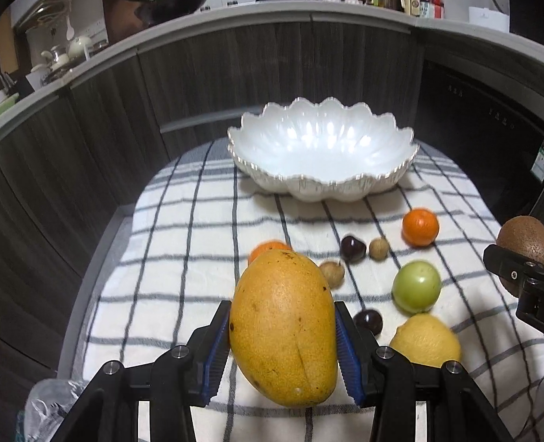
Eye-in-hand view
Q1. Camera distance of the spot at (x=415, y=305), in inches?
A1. roughly 6.9 inches

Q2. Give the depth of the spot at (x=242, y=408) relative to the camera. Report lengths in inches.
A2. roughly 5.8 inches

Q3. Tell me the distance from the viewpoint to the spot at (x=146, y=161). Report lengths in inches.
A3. roughly 36.3 inches

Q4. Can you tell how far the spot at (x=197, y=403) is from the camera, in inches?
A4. roughly 2.2 inches

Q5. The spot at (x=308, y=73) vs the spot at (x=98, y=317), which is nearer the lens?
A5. the spot at (x=98, y=317)

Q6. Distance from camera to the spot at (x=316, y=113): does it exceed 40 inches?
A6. no

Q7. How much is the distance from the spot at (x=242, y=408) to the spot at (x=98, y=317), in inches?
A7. roughly 7.8 inches

